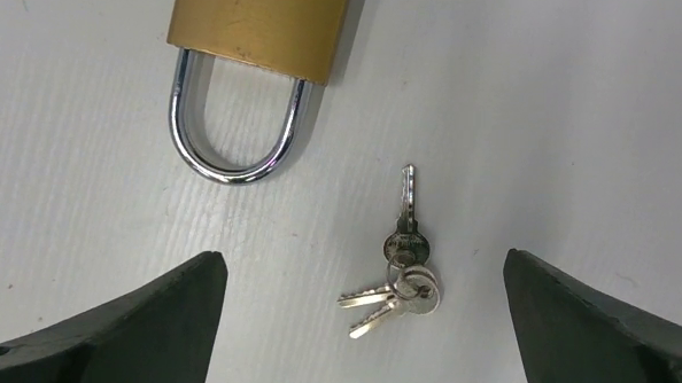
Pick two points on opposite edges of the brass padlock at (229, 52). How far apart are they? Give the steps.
Real size ≈ 6.5 cm
Endpoints: (168, 38), (328, 76)
Size in the image = √((328 − 168)² + (76 − 38)²) = 164 px
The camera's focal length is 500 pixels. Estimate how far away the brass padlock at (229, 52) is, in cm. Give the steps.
Depth = focal length × real size ÷ size in the image = 500 × 6.5 ÷ 164 = 19.8 cm
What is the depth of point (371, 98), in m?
0.205
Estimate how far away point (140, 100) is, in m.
0.213
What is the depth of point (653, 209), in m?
0.200
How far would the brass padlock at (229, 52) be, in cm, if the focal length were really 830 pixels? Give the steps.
Depth = focal length × real size ÷ size in the image = 830 × 6.5 ÷ 164 = 32.9 cm
